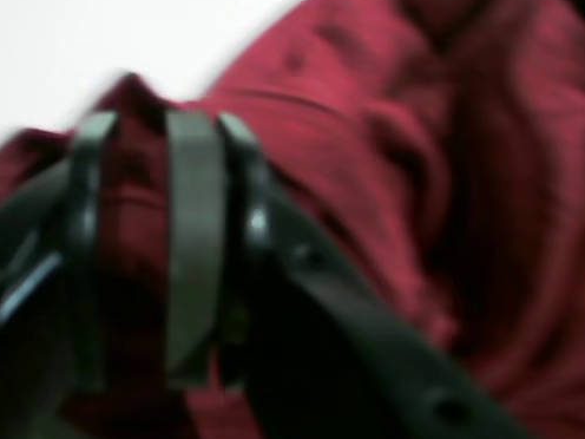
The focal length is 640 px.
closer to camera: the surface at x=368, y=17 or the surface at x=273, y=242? surface at x=273, y=242
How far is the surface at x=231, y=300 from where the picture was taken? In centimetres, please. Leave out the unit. 9.4
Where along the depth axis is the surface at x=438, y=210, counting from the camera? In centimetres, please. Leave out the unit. 15.4
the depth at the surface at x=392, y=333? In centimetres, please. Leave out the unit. 7.5
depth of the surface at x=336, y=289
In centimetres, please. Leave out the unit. 8.2
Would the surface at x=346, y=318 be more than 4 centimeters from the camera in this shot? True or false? true
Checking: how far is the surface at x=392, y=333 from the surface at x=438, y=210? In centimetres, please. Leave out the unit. 8.3
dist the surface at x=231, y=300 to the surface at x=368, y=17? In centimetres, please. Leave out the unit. 12.5
